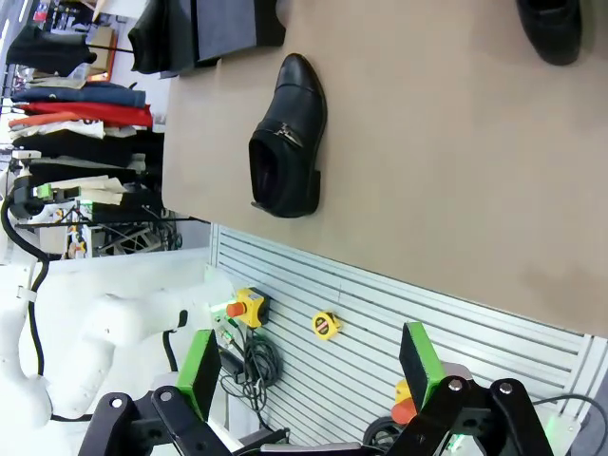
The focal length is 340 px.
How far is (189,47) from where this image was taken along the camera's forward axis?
684 mm

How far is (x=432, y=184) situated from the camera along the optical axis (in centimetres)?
41.2

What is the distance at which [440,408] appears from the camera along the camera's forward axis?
0.088 metres

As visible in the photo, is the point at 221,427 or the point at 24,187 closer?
the point at 24,187

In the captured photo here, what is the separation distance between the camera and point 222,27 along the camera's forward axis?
23.20 inches

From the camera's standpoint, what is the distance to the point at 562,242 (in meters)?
0.302

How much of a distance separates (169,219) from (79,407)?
85.69 inches

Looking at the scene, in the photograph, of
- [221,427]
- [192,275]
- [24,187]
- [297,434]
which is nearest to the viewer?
[24,187]

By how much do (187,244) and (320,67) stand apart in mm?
2629

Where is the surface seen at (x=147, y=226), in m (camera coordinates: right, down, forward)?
(-1.620, -0.080, 3.318)

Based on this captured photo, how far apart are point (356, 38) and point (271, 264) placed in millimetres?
569

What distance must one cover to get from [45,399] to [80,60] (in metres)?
1.631

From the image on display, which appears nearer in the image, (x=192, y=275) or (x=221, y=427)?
(x=221, y=427)

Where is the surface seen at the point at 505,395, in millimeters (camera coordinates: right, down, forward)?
(64, 51, 88)

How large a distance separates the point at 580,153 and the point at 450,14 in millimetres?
241

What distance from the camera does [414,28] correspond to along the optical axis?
0.401 meters

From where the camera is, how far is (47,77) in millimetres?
1246

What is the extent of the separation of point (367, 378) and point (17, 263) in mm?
864

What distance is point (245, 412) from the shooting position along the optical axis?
101.9 cm

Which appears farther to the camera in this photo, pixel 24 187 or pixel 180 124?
pixel 180 124

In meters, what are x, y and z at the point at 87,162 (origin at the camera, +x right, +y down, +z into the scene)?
(-1.089, -0.359, 1.472)

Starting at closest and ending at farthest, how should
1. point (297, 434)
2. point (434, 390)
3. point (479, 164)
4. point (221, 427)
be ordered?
point (434, 390) < point (479, 164) < point (297, 434) < point (221, 427)

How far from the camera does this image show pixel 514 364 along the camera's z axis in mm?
456
